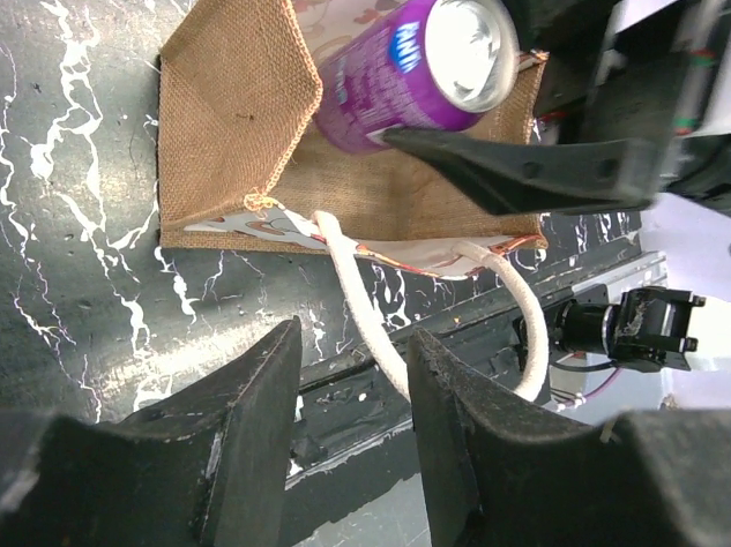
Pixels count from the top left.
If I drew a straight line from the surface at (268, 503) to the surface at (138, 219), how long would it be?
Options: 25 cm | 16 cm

25 cm

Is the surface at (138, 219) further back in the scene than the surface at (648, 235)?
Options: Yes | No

No

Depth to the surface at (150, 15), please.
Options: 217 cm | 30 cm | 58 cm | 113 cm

30 cm

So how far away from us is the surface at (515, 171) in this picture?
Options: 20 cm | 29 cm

20 cm

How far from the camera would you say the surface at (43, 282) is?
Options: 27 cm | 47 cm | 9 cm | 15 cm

27 cm

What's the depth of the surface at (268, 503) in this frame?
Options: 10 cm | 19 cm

10 cm

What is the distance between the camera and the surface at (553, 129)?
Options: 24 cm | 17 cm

24 cm

